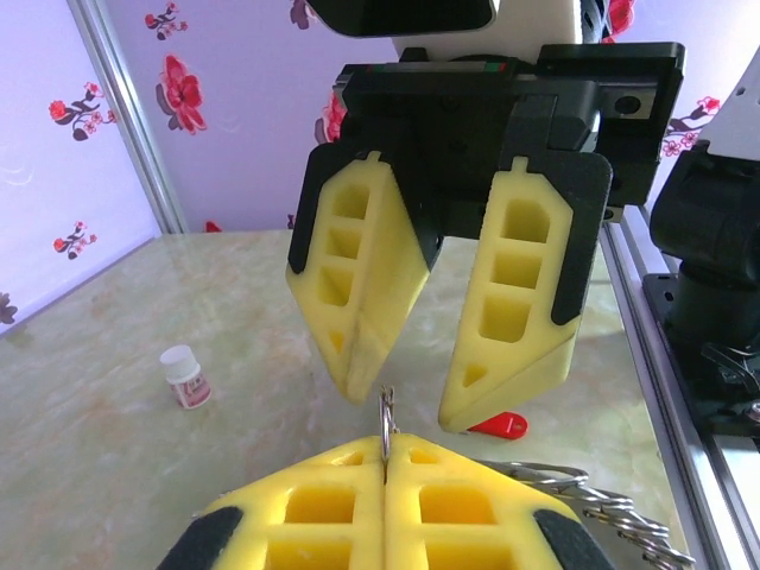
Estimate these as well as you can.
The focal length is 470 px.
Query: A stop to keep the small red key located at column 507, row 426 from being shoved away by the gripper should go on which side of the small red key located at column 507, row 426, left or right, in the camera's view?
Result: Right
Query: If the small white bottle located at column 191, row 388 is struck on the side facing away from the small red key located at column 507, row 426, which way does it get knocked from the camera's view, left or right?
Result: Right
